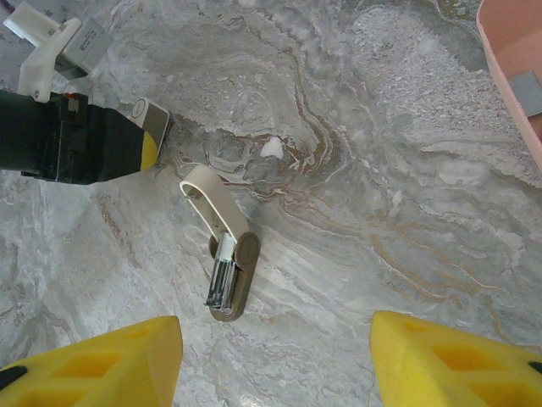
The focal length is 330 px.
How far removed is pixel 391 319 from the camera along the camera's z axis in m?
0.08

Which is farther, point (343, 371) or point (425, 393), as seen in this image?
point (343, 371)

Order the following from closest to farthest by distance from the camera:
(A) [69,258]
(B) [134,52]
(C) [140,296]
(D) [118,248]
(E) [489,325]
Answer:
(E) [489,325] < (C) [140,296] < (D) [118,248] < (A) [69,258] < (B) [134,52]

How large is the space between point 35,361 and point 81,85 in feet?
1.68

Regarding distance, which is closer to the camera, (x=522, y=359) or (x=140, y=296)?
(x=522, y=359)

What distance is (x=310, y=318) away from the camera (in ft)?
0.68

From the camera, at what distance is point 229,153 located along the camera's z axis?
28.5cm

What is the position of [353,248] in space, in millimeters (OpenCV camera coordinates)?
(51, 28, 207)

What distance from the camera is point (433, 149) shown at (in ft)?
0.65

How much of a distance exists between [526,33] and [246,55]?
0.699 feet

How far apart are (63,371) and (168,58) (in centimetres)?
37.6

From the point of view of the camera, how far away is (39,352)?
0.35 meters

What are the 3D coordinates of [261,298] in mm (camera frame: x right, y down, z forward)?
(-8, 66, 230)

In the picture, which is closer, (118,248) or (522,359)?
(522,359)

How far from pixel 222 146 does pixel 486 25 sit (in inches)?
7.93

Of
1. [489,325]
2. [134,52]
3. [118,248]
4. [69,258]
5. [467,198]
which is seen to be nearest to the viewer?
[489,325]

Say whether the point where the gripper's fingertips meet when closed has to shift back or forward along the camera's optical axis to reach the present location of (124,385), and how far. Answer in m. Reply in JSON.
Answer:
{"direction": "back", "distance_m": 0.032}

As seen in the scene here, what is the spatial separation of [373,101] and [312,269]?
122 millimetres

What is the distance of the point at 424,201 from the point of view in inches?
7.58

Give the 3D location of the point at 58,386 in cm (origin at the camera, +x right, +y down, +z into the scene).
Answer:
(-3.8, 3.3, 5.9)

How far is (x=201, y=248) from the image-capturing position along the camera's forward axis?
27.2cm

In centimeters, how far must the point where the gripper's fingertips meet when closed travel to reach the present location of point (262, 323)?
13.9

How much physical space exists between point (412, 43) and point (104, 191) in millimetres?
332

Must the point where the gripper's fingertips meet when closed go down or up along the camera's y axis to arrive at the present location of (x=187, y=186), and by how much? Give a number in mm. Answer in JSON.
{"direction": "up", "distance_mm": 46}

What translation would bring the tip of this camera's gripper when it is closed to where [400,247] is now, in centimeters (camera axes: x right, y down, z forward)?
(7.4, -1.0, 9.9)

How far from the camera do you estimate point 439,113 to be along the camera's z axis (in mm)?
202

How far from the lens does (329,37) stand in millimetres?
263
